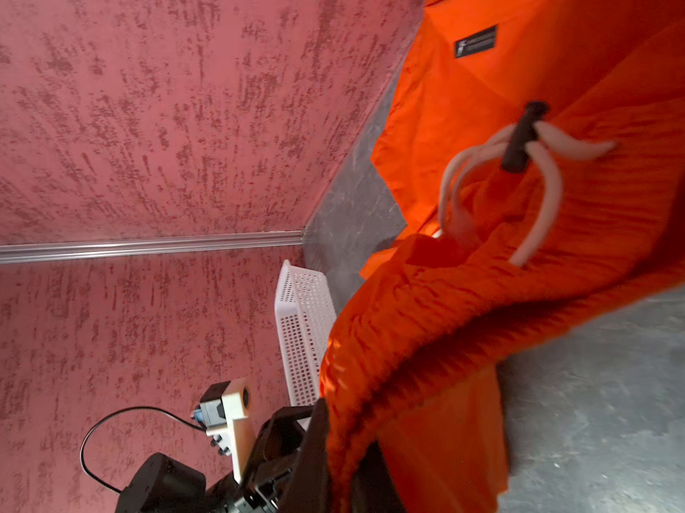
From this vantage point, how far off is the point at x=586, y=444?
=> The distance between the lens and the point at x=586, y=444 is 0.250 meters.
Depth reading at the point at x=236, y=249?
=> The point at x=236, y=249 sits 0.926 meters from the camera.
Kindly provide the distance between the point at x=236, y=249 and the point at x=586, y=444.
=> The point at x=586, y=444 lies at a distance from the point at x=236, y=249 of about 0.886 meters.
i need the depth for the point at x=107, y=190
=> Looking through the camera, the point at x=107, y=190 is about 0.571 meters away.
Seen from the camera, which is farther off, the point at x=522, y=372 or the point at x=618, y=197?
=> Seen from the camera, of the point at x=522, y=372 and the point at x=618, y=197 the further one is the point at x=522, y=372.
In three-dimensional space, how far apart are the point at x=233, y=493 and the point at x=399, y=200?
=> The 3D distance between the point at x=233, y=493 and the point at x=399, y=200 comes to 0.382 meters.
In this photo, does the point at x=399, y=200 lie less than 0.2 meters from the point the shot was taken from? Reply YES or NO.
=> NO
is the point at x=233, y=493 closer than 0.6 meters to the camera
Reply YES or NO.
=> YES
